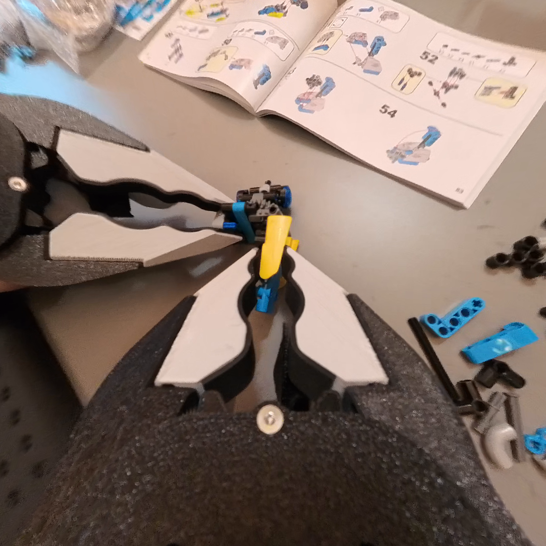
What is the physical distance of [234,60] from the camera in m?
0.201

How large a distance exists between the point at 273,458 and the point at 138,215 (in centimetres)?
22.7

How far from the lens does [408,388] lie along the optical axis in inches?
2.41

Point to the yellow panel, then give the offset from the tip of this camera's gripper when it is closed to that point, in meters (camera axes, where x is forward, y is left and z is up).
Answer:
[274,242], offset (-0.023, -0.002, 0.002)

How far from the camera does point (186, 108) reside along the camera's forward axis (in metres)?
0.232

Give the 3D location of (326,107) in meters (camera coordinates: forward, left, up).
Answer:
(0.180, -0.042, 0.130)

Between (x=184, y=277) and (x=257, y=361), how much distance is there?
0.089 m

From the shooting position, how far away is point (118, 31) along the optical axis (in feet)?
0.956

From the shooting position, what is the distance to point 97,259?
0.121 m

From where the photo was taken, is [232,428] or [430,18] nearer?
[232,428]

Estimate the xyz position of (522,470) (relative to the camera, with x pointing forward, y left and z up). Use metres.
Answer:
(0.116, -0.126, -0.100)

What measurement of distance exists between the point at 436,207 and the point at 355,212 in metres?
0.052

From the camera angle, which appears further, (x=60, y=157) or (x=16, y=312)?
(x=16, y=312)

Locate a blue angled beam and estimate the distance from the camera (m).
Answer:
(452, 317), 0.132 m

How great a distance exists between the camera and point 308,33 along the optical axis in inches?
8.10

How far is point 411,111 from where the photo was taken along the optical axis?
0.171 metres

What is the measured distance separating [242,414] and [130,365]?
0.038 metres

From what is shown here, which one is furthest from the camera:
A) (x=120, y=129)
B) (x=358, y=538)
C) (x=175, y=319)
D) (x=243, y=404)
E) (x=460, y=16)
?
(x=120, y=129)

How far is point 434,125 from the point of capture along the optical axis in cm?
16.5
